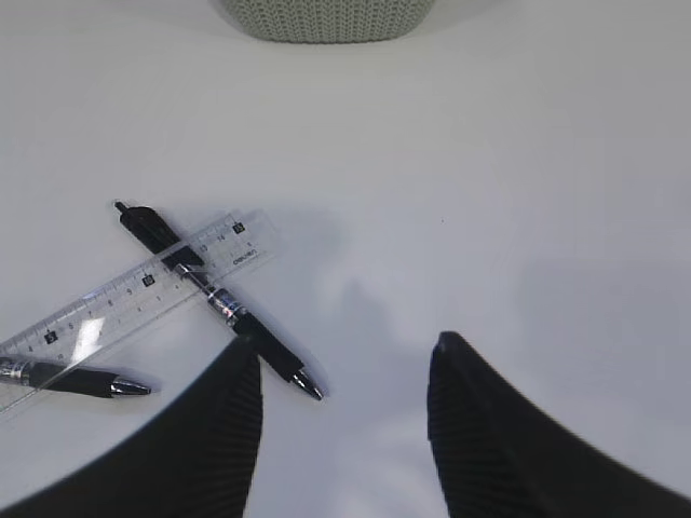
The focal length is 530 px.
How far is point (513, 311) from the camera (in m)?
0.26
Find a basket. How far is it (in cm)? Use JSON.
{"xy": [323, 16], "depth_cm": 29.5}
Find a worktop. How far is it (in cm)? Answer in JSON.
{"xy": [518, 161], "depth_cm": 29.4}
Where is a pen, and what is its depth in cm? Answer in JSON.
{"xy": [215, 302], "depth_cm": 25.6}
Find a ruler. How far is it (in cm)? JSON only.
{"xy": [131, 291], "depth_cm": 25.7}
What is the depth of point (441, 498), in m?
0.23
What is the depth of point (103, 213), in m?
0.28
